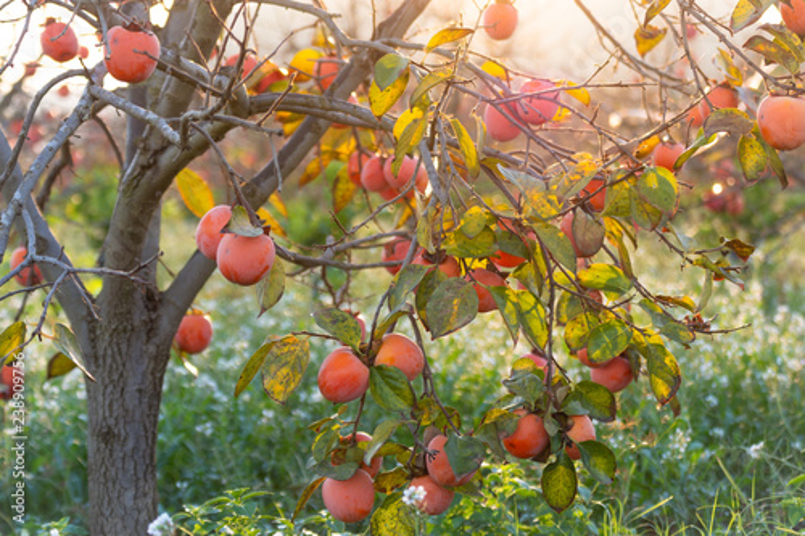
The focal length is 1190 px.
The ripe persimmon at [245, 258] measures 0.2 ft across.
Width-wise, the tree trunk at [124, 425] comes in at 0.4 ft.
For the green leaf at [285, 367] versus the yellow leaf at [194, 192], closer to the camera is the green leaf.
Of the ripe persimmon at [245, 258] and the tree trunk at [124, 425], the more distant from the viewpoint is the tree trunk.
